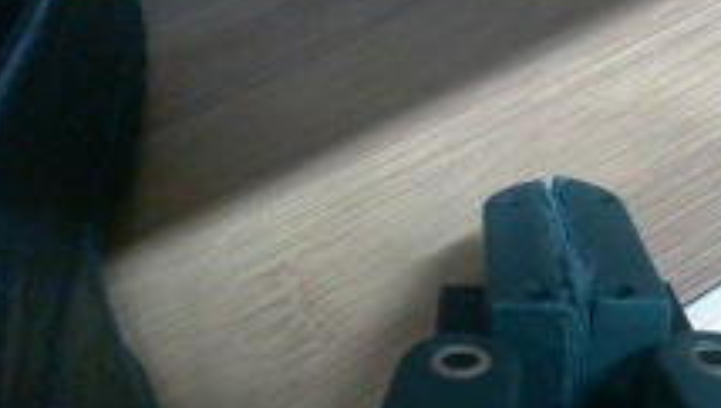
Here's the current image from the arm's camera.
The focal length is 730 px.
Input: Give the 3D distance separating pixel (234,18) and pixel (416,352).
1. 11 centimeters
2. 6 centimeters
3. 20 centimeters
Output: 1
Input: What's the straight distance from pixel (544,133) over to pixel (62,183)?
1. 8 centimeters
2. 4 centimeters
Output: 1
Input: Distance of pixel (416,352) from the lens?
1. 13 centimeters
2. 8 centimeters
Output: 2
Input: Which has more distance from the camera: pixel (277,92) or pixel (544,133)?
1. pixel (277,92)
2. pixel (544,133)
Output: 1
